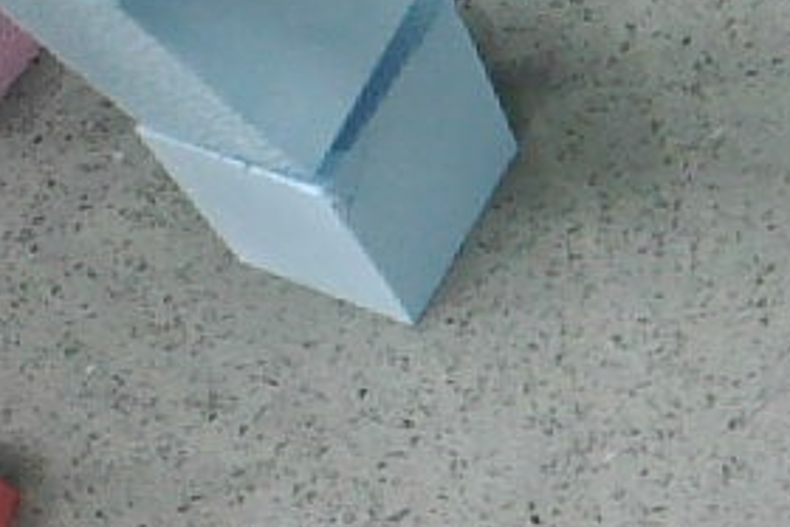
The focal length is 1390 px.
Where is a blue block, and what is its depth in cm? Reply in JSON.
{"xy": [368, 232], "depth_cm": 33.0}
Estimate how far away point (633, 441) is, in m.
0.33
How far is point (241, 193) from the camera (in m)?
0.34
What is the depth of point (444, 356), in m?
0.36
